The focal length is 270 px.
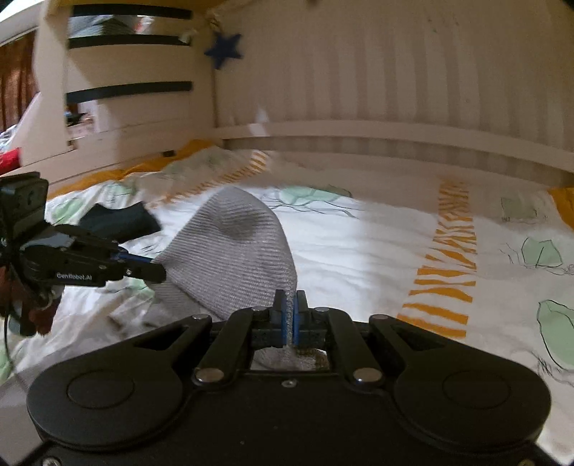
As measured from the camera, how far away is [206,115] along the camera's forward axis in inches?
54.03

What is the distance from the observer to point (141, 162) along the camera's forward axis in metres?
1.136

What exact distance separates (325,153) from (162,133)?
83.5 centimetres

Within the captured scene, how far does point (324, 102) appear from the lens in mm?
1036

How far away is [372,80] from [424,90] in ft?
0.690

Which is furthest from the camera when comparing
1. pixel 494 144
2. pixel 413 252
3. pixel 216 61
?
pixel 216 61

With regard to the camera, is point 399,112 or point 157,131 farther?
point 157,131

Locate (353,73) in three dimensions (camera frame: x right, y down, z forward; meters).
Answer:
(0.254, -0.653, 0.911)

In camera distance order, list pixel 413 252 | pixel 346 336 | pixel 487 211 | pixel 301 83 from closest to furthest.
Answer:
pixel 346 336 → pixel 413 252 → pixel 487 211 → pixel 301 83

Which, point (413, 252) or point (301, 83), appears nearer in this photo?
point (413, 252)

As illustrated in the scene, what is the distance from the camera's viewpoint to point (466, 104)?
70.9 centimetres

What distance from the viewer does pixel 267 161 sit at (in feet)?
3.826

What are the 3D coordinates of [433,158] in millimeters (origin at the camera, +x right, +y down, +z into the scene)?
(525, -282, 853)

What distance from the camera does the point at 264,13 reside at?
38.95 inches

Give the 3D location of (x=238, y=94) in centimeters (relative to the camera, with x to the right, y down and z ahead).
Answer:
(-27.9, -75.5, 126.9)

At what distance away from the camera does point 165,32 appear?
99.4cm

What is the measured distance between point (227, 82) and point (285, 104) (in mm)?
419

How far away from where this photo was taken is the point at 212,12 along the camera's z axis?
3.411 ft

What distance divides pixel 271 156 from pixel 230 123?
16.04 inches

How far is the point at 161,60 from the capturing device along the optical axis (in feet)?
3.417

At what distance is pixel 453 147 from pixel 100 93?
1.490m

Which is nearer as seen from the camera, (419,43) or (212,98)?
(419,43)

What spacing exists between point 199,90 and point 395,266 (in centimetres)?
140.9
